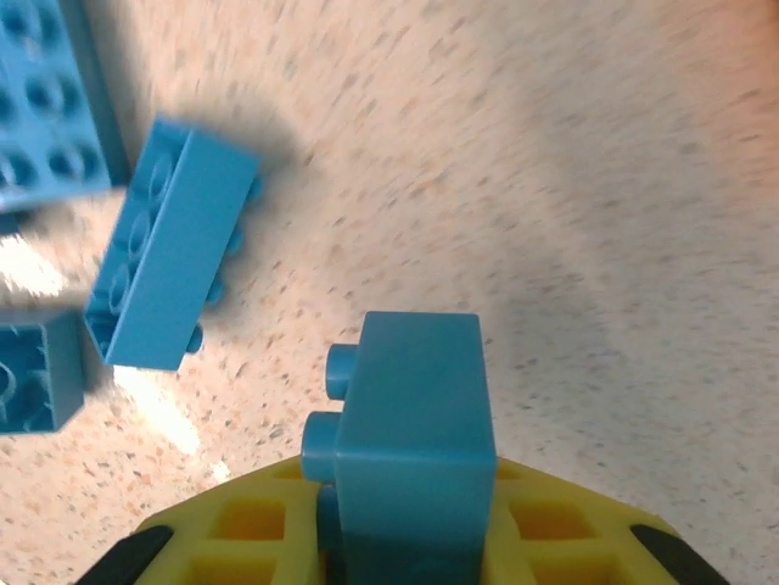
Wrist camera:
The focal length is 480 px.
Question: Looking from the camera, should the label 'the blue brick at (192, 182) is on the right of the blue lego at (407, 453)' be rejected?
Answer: yes

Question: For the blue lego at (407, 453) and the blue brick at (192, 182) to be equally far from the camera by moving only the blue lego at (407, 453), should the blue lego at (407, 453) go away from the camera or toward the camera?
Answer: away from the camera

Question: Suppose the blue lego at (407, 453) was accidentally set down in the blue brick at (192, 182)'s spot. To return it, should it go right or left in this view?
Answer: right

